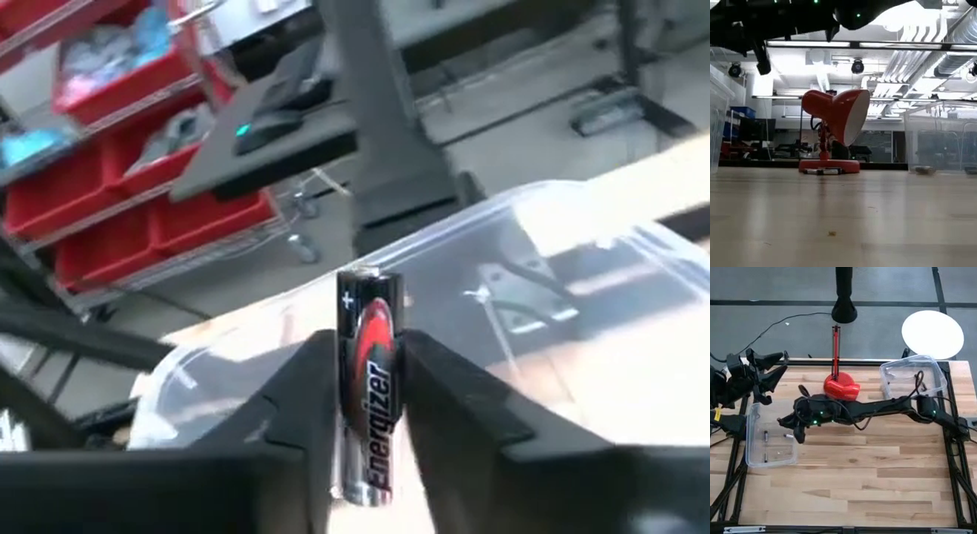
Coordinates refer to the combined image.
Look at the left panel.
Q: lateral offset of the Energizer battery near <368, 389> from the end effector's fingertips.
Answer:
Left 0.3 centimeters.
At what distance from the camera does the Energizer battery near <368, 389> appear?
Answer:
9.1 centimeters.
